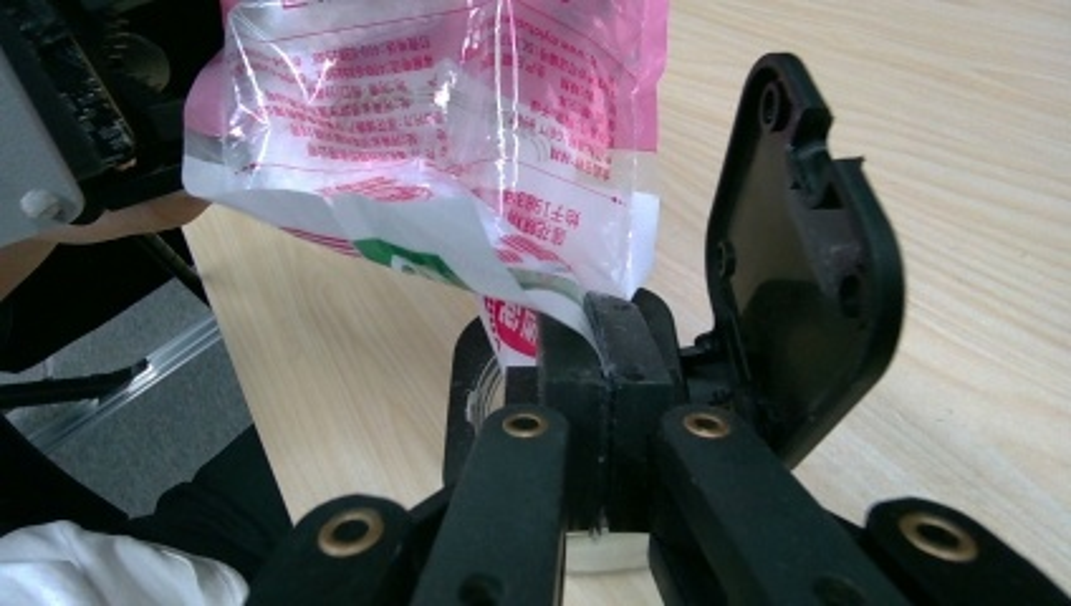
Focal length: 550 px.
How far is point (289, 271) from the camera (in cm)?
36.6
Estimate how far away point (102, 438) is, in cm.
117.3
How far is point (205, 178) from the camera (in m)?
0.136
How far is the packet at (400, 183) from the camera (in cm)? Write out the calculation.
Physical size ≈ 12.0 cm
Edge pixels: (185, 183), (652, 183)
Size in the image = 652 - 185 = 467 px
Distance from the camera = focal length · physical size / size in the image = 550 · 12.0 / 467 = 14.1 cm
